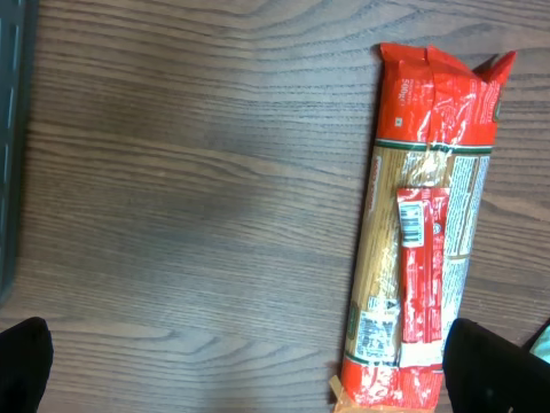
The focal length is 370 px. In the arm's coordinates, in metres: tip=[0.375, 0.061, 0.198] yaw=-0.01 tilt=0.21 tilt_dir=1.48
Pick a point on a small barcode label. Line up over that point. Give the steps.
Small barcode label: pixel (409, 208)
Spot straight below the gripper: (237, 186)
Gap right in the picture ≈ 0.119 m
Gap up in the picture ≈ -0.007 m
Picture right, in the arm's axes = (cos(yaw), sin(yaw)) = (cos(-0.01), sin(-0.01)) = (1.000, -0.010)
Picture up, in the arm's axes = (-sin(yaw), cos(yaw)) = (0.010, 1.000)
Move = gap right · picture right + gap up · picture up = 0.119 · (1.000, -0.010) + (-0.007) · (0.010, 1.000) = (0.119, -0.008) m
Target = tip + move = (0.375, 0.061) + (0.119, -0.008) = (0.494, 0.053) m
Length of the move = √(0.119² + (-0.008)²) = 0.119 m
Lined up before moving (within 0.02 m)? 0.119 ≥ 0.02, so no
